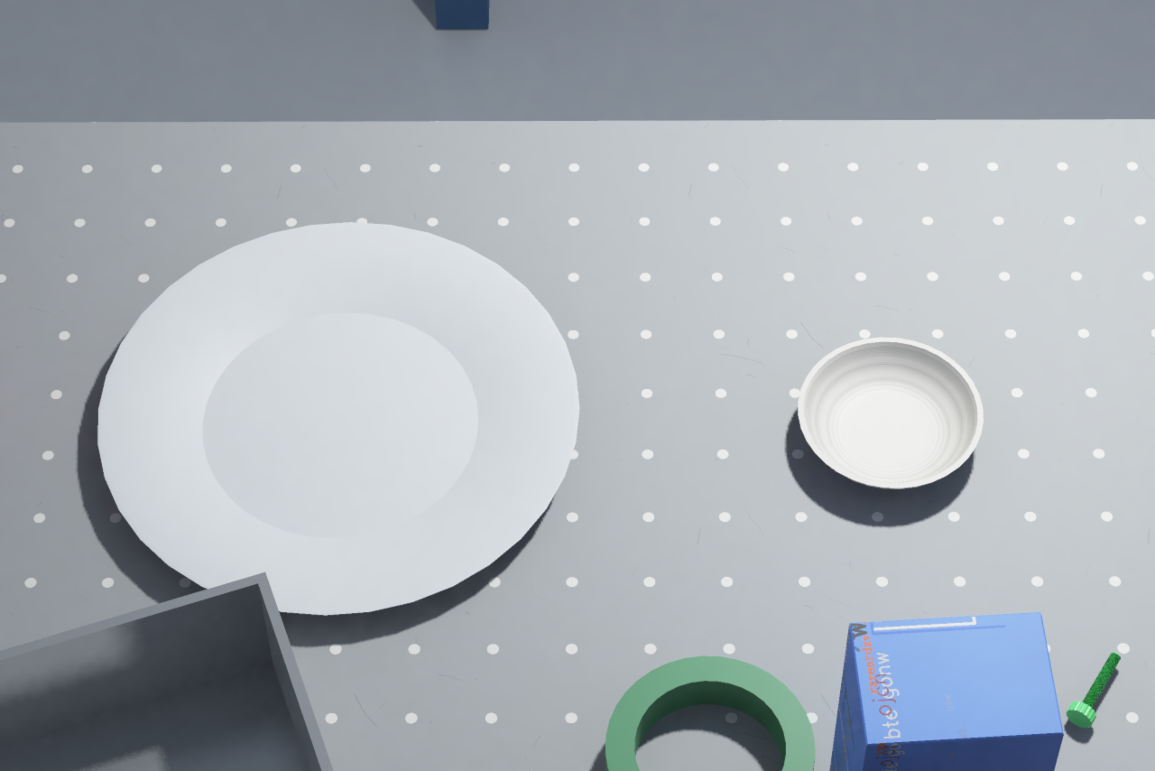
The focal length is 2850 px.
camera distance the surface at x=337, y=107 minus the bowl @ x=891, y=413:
1.2 m
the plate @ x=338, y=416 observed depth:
1.6 m
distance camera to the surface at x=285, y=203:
1.7 m
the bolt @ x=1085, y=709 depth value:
1.4 m
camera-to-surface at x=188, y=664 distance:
1.5 m
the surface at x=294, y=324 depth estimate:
1.6 m
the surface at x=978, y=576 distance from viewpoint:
1.5 m
